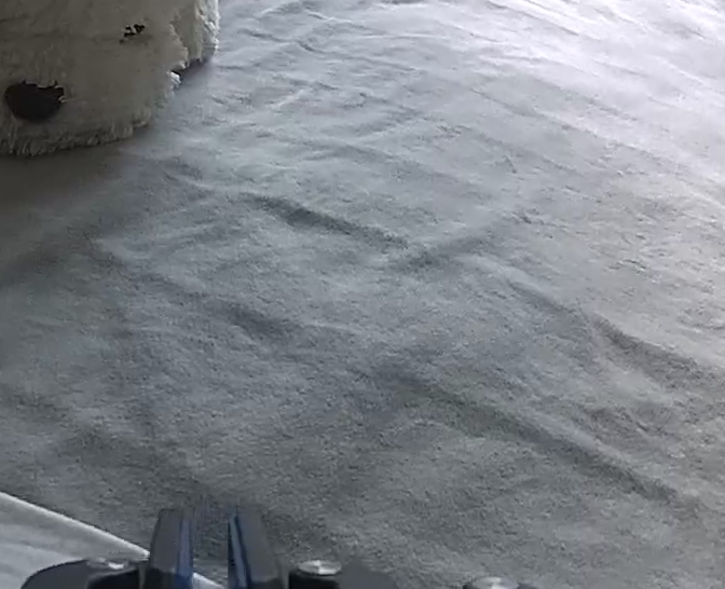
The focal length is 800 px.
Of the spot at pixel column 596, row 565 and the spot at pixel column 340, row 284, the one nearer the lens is the spot at pixel column 596, row 565.
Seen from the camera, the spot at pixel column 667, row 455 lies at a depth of 22 centimetres.
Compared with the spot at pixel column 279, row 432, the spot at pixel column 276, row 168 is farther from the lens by 11 centimetres.
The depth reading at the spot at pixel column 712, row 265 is 33 centimetres.
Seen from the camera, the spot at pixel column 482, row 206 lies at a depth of 31 centimetres.
